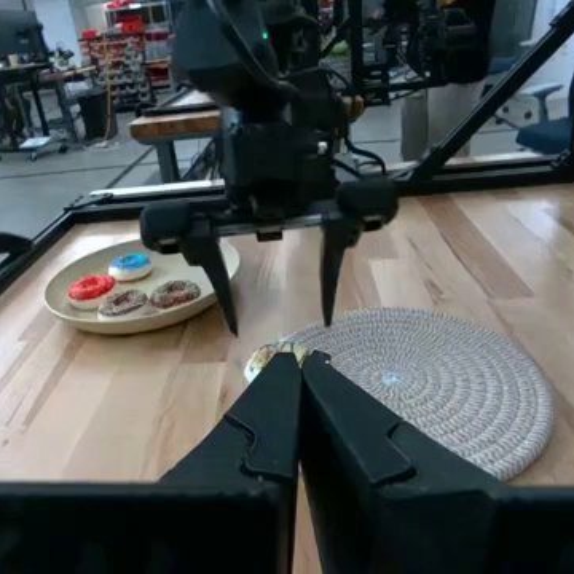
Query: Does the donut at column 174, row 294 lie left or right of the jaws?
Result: left
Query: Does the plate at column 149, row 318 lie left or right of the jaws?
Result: left
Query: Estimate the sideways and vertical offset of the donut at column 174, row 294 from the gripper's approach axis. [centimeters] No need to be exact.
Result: 9 cm left / 12 cm down
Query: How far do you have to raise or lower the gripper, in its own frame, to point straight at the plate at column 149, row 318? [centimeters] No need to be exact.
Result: 12 cm down
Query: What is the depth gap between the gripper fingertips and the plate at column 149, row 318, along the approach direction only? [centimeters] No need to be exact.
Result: 32 cm
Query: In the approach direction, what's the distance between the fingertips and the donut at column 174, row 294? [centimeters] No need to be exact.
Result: 37 cm
